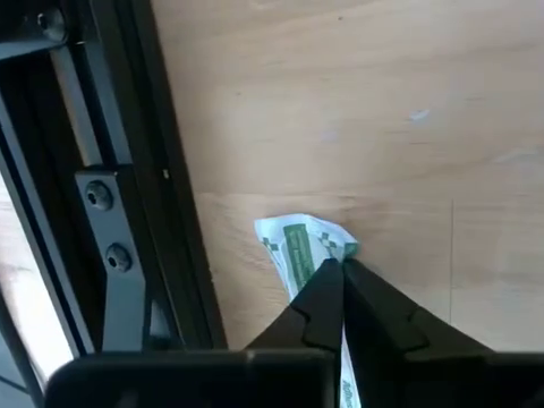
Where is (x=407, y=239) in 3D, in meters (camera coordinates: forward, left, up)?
(0.090, -0.034, -0.009)

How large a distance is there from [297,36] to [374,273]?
0.063 metres

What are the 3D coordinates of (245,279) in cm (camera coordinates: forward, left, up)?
(12.2, 0.9, -2.5)

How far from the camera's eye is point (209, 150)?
109mm

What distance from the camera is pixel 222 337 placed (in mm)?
137

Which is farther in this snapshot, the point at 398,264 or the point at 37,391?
the point at 37,391

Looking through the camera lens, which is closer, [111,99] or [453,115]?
[453,115]

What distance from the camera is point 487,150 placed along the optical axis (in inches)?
2.92

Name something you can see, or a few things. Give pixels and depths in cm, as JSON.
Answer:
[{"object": "light wooden worktop", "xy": [393, 136], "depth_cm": 8.2}, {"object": "slim pale-green strip packet", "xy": [300, 243], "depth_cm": 10.6}]

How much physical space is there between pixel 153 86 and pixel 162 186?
1.14 inches

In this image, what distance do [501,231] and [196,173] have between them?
85mm

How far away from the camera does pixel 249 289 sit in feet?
0.404

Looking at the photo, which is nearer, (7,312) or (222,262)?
(222,262)

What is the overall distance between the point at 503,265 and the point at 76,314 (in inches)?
5.64

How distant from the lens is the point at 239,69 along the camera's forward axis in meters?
0.094

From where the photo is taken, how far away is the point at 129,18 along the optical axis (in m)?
0.101

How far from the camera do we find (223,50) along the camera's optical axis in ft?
0.309

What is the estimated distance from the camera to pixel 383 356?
6.4 cm
